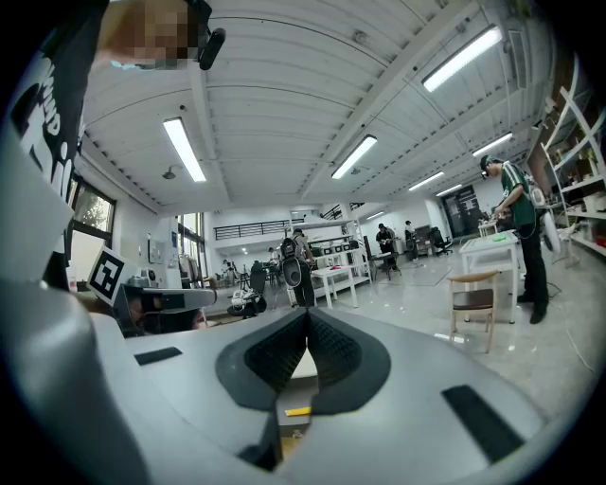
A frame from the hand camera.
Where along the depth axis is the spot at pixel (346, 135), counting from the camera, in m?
1.897 metres.
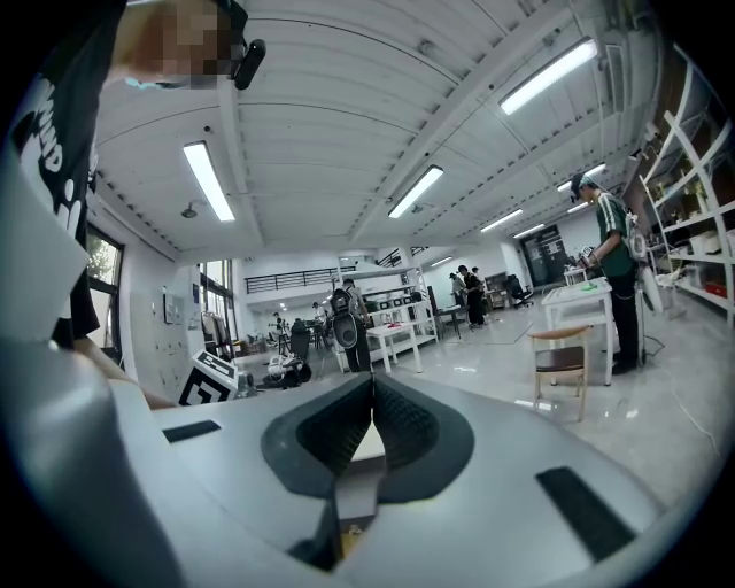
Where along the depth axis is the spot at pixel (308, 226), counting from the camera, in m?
3.298 metres.
